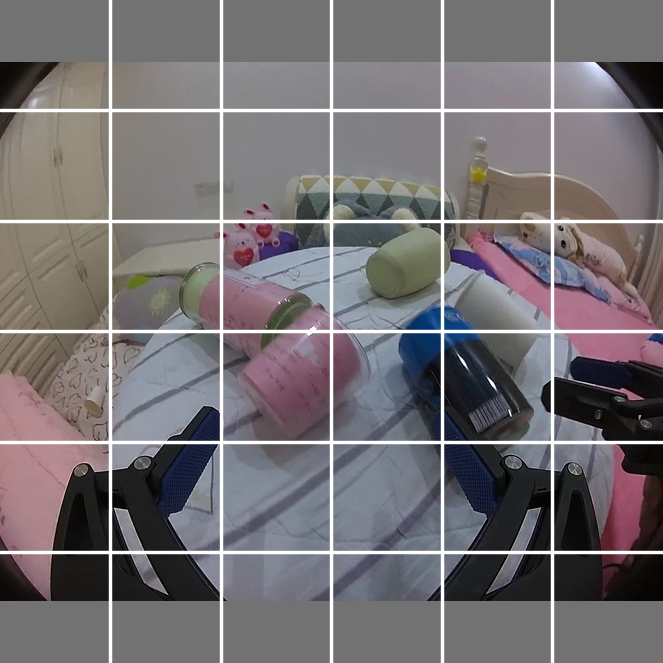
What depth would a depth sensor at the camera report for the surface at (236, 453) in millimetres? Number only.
152

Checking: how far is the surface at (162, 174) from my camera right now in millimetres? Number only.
1043

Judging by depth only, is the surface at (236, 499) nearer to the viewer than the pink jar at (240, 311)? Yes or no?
yes

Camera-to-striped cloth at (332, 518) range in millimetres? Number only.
121

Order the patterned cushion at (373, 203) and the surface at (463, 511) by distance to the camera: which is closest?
surface at (463, 511)

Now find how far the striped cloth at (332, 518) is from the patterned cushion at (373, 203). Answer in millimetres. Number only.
1025

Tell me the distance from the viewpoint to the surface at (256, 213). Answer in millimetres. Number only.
802

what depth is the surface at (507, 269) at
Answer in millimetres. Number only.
790

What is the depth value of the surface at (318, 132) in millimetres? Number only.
896

